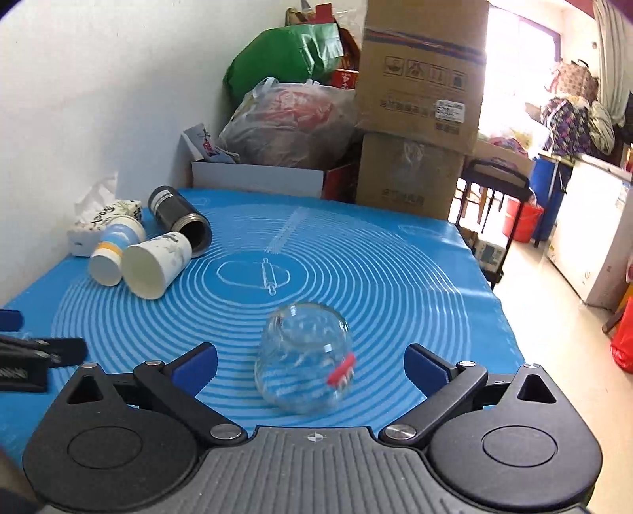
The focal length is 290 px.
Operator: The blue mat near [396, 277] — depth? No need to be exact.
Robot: Close to 397 millimeters.
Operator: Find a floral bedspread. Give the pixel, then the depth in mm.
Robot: I can't see the floral bedspread here.
